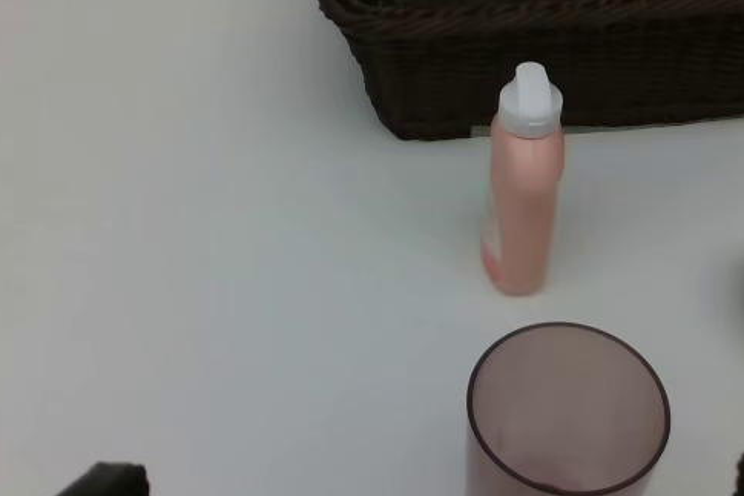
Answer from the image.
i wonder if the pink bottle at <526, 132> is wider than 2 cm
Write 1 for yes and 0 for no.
1

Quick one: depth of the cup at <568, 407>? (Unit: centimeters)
36.9

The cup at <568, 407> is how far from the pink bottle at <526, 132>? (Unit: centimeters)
12.1

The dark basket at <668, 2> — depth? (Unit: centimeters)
46.6

